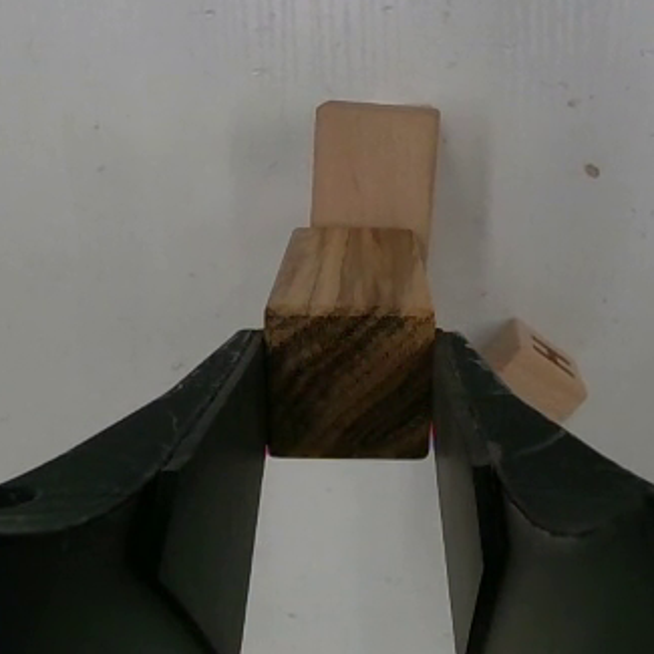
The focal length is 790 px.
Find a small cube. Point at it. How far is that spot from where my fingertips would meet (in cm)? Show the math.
Where the fingertips would meet: pixel (346, 348), depth ~ 14.9 cm
Small cube: pixel (536, 371), depth ~ 26.7 cm
Forward = object depth - fingertip depth = 26.7 - 14.9 = 11.8 cm
Right of the fingertips ~ 5.9 cm
Down from the fingertips ~ 2.1 cm
Distance = sqrt(forward**2 + right**2 + down**2) = sqrt(11.8**2 + 5.9**2 + 2.1**2) = 13.4 cm
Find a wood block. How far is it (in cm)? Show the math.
Location: (347, 312)
Edge pixels: (266, 343), (431, 343)
Size in the image = 431 - 266 = 165 px
Real size ~ 2.9 cm
Depth = focal length * real size / size in the image = 790 * 2.9 / 165 = 13.9 cm
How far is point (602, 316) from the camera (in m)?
0.288
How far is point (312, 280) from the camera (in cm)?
15.2
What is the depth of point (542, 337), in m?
0.292
